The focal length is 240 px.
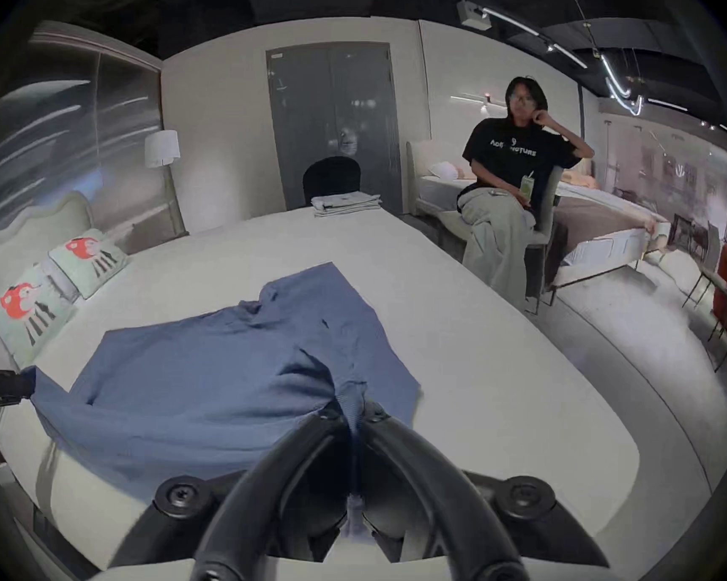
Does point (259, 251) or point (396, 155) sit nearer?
point (259, 251)

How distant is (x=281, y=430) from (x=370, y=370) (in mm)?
123

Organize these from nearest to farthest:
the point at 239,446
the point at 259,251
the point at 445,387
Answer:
the point at 239,446
the point at 445,387
the point at 259,251

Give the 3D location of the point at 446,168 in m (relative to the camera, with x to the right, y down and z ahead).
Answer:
(0.908, -1.341, 2.327)

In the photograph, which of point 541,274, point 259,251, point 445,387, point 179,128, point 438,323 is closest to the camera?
point 445,387

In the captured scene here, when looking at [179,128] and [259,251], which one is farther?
[179,128]

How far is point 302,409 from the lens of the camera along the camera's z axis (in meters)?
0.230

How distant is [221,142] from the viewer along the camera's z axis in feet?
6.978

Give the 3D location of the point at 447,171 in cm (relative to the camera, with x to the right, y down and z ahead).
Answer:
(91.8, -130.2, 231.2)

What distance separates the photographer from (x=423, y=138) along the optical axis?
260.7 cm

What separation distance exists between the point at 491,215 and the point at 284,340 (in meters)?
0.726

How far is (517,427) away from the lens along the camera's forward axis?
0.633 ft

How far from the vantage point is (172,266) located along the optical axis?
71.6 cm

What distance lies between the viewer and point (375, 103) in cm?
230.5

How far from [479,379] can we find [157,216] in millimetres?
2990

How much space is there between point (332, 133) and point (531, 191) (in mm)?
2399

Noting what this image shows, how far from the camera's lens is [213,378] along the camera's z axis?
0.275 metres

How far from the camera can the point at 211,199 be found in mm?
2404

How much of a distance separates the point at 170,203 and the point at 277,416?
3083 mm

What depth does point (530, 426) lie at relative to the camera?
0.622 feet

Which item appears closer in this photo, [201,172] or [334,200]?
[334,200]

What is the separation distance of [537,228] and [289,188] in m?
2.589

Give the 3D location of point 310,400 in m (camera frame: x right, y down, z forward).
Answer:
(-0.057, 0.119, 0.237)
